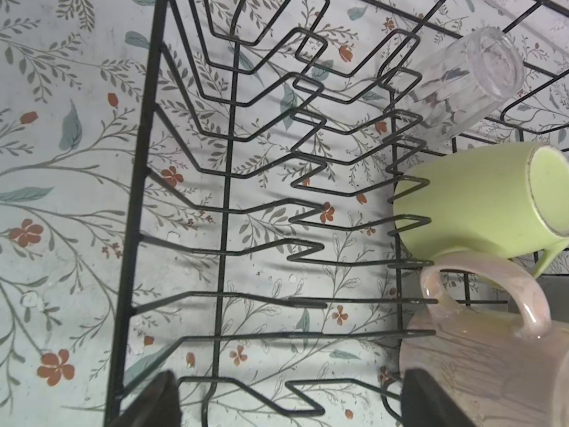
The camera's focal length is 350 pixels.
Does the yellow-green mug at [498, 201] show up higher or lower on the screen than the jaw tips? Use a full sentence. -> The yellow-green mug at [498, 201] is higher in the picture.
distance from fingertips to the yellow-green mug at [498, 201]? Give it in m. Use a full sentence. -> The yellow-green mug at [498, 201] is located 0.187 meters from the end effector's fingertips.
